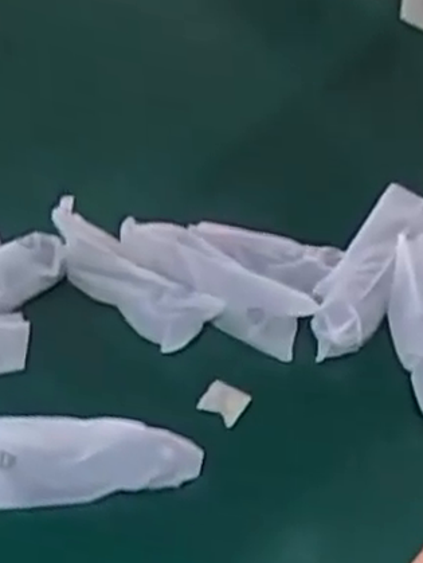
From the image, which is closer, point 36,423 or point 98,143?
point 36,423

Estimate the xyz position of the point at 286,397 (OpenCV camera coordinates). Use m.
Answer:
(0.052, 0.081, 0.638)

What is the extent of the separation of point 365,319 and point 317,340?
0.120 feet

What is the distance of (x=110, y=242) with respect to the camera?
26.55 inches

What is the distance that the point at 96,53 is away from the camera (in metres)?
1.16

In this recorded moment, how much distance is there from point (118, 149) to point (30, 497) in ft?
2.55

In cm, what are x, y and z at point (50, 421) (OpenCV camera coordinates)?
(-10.2, 8.9, 58.3)

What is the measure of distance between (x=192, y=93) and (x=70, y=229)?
1.683ft

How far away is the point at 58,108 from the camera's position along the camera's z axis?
1.25m

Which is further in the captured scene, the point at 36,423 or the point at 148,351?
the point at 148,351

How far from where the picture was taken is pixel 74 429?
0.58 m

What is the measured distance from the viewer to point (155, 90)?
46.37 inches

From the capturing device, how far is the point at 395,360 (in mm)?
642

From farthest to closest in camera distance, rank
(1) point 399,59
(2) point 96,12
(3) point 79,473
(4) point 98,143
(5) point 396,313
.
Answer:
1. (4) point 98,143
2. (2) point 96,12
3. (1) point 399,59
4. (5) point 396,313
5. (3) point 79,473

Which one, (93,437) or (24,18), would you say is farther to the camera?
(24,18)

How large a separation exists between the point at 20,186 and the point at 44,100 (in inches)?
6.78

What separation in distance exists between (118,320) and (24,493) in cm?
14.7

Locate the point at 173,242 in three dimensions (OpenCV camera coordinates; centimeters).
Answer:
(-2.7, -2.7, 67.6)

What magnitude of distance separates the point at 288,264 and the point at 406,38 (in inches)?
13.59

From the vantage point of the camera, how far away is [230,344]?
2.118ft

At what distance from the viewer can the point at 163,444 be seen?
1.896 ft

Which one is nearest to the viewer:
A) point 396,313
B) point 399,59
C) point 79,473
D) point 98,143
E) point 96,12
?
point 79,473

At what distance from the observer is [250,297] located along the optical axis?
2.118 ft
